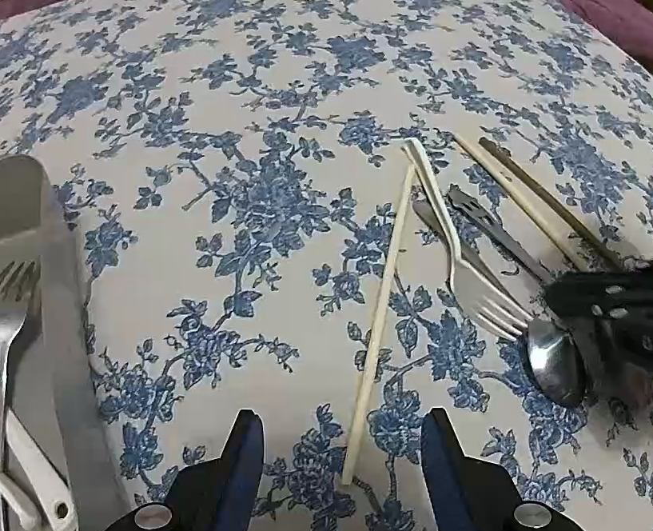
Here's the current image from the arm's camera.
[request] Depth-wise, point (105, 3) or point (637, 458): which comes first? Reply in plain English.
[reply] That's point (637, 458).
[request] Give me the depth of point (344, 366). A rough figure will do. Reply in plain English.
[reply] It's 213 mm away.
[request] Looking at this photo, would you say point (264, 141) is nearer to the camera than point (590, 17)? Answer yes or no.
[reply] yes
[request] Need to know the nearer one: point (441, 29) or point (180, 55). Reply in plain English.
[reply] Point (180, 55) is nearer the lens.
